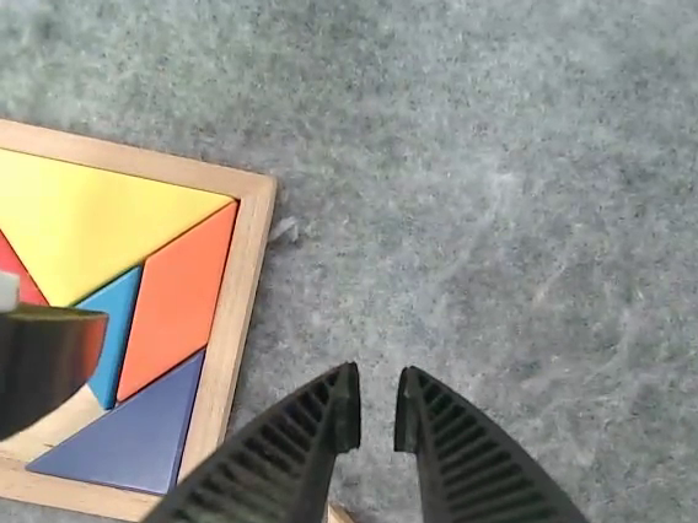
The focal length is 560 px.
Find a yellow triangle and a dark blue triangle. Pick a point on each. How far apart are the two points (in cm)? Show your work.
Yellow triangle: at (80, 224), depth ≈ 18.8 cm
Dark blue triangle: at (129, 448), depth ≈ 18.3 cm
Offset across the image ≈ 7.6 cm
Depth offset = 18.8 - 18.3 = 0.5 cm
Straight-line distance = √(offset across the image² + depth offset²) = √(7.6² + 0.5²) = 7.6 cm
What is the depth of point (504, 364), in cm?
19.7
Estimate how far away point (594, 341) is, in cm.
19.8
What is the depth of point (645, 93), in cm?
20.5
